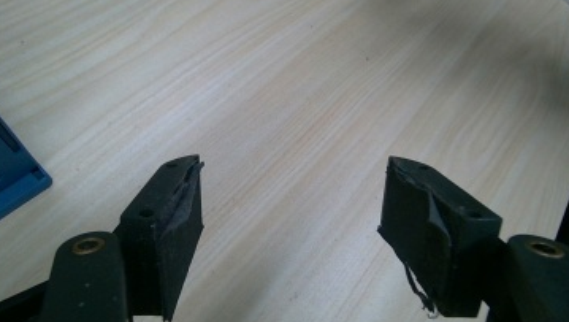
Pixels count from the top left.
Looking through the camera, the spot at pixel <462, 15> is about 29.1 cm away.
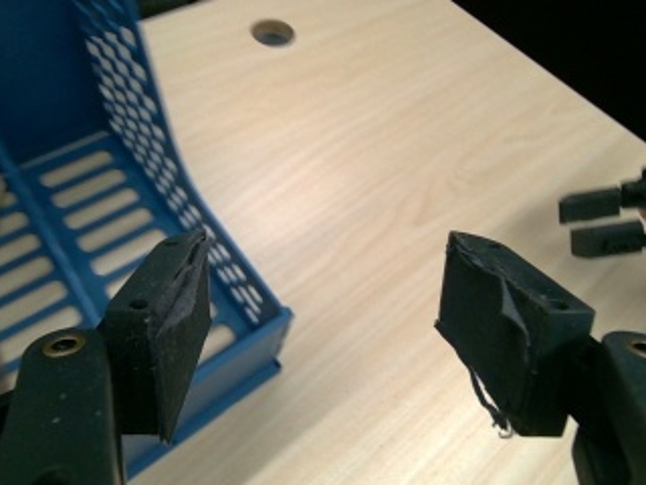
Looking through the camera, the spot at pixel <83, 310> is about 30.1 cm away.
